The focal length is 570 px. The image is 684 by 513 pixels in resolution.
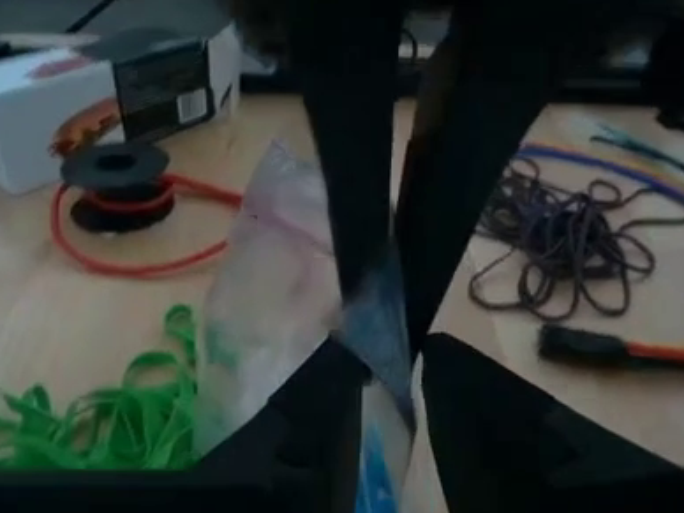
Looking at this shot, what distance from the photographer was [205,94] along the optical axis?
0.495 metres

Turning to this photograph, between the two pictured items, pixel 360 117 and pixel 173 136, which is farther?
pixel 173 136

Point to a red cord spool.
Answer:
[122,171]

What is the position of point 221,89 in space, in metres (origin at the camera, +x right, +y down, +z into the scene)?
(-0.108, -0.150, 0.510)

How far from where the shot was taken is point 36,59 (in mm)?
411

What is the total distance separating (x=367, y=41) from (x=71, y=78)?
1.221ft

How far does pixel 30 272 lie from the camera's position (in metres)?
0.330

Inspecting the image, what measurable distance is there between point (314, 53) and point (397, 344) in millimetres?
52

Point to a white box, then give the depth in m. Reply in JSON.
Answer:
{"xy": [96, 101], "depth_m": 0.414}

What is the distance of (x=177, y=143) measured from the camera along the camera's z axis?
0.472 metres

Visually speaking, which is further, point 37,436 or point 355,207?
point 37,436

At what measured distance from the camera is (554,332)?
0.287 metres

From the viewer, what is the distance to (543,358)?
28.9 cm

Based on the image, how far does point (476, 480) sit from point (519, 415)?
0.013 meters

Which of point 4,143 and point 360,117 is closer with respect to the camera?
point 360,117

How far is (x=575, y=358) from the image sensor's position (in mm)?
285

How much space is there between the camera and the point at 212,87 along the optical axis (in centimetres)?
49.7

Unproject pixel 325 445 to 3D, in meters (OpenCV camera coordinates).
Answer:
(-0.002, 0.021, 0.064)

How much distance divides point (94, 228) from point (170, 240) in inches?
1.95
